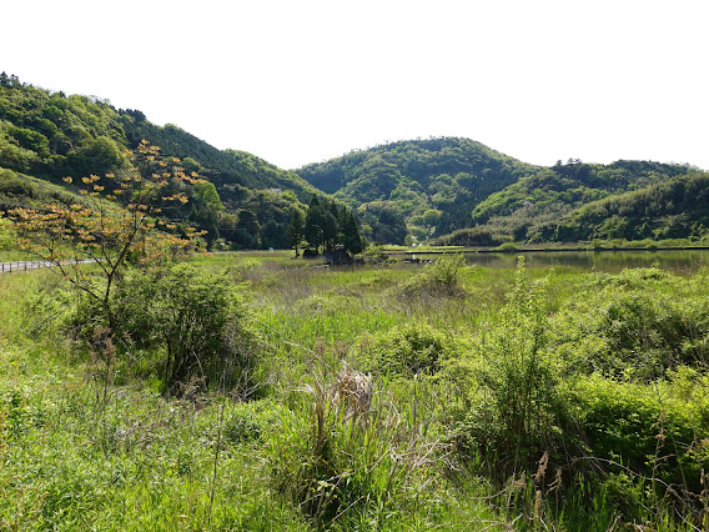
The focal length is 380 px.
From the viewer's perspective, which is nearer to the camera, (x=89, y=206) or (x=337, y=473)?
(x=337, y=473)

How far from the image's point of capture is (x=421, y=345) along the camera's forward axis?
6427 millimetres

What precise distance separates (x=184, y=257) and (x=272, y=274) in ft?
36.6

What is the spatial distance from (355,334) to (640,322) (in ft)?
16.7

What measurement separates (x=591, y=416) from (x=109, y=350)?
591cm

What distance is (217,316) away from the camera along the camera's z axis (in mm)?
6675

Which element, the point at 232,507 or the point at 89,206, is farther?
the point at 89,206

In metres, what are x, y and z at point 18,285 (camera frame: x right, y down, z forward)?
(-12.92, 0.75, 14.42)

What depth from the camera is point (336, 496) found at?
239cm

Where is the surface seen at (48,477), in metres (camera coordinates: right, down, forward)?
(-2.26, 1.56, 2.77)

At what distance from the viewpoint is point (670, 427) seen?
2.88m

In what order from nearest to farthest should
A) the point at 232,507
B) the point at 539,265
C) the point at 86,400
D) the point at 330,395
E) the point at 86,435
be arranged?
the point at 232,507, the point at 330,395, the point at 86,435, the point at 86,400, the point at 539,265

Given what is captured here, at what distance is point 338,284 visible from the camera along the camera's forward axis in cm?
1859

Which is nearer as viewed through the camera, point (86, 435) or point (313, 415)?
point (313, 415)

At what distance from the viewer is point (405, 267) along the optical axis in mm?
28757

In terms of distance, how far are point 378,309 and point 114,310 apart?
21.0 feet

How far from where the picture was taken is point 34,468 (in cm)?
284

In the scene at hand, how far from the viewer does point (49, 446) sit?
339 cm

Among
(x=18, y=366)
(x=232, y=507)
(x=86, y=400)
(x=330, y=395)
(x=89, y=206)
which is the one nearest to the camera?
(x=232, y=507)

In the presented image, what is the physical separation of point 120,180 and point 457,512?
11384mm

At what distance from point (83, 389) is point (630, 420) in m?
6.45

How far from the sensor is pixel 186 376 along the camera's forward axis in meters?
6.35

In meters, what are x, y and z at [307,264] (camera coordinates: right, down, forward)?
(-4.36, -0.15, 35.02)
